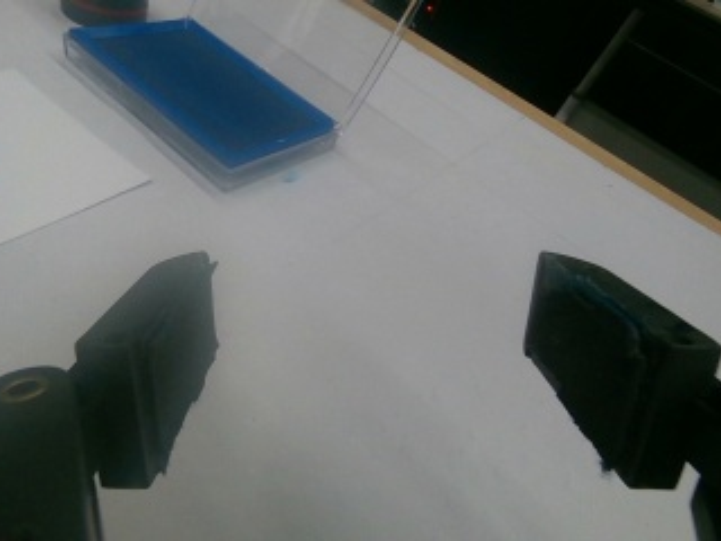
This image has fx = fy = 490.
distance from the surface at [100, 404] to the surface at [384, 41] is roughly 26 centimetres
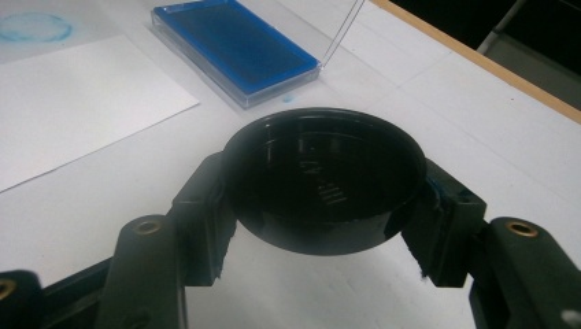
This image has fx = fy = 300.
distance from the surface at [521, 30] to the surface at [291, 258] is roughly 169 centimetres
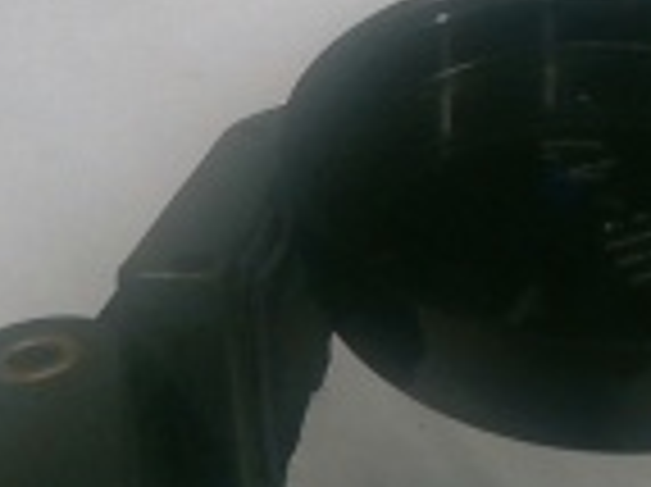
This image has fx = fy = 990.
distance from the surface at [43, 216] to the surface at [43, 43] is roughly 3 centimetres
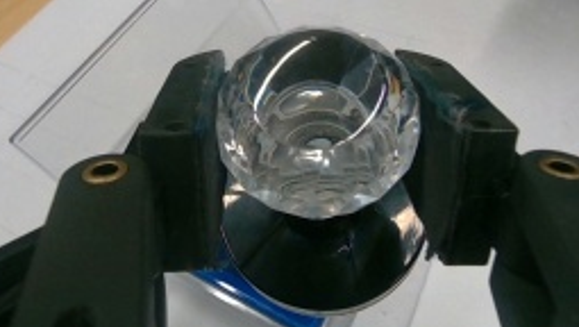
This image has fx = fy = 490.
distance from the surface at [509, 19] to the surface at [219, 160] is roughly 27 centimetres
